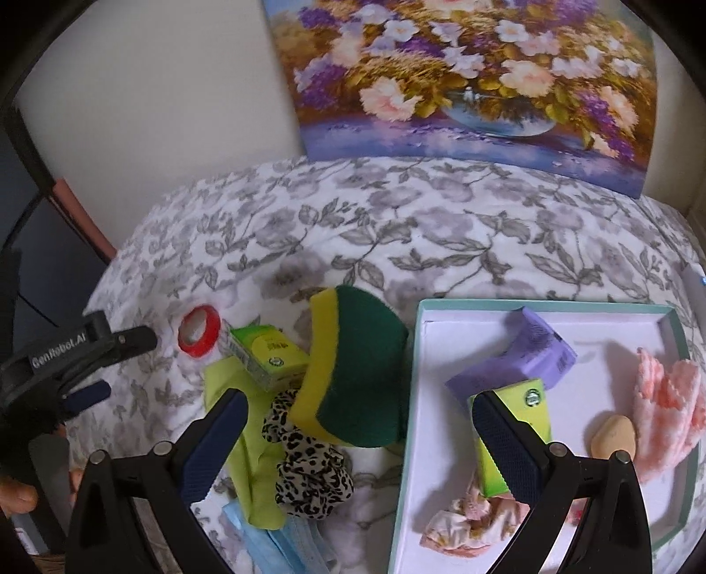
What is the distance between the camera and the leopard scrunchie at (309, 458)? 14.9 centimeters
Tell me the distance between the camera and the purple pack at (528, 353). 16.0 centimeters
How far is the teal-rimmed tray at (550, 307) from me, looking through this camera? 17.9 centimeters
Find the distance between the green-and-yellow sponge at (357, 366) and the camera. 16.1 centimeters
